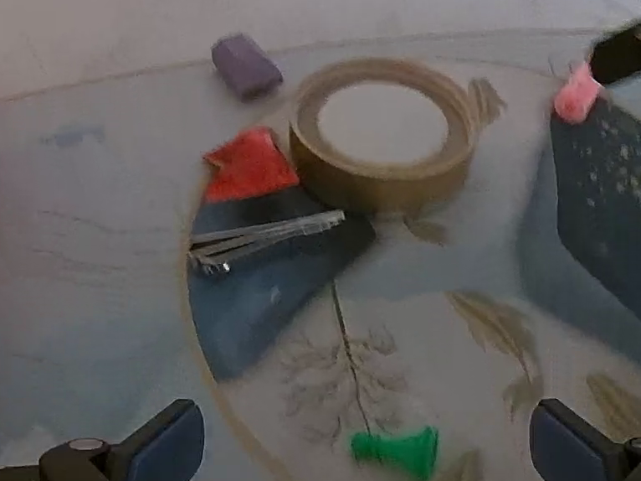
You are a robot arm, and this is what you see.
The span of the tape roll at pixel x=385, y=163 from edge to edge is 7 cm.
The distance of the small purple block at pixel x=246, y=69 from the tape roll at pixel x=385, y=163 is about 9 cm.
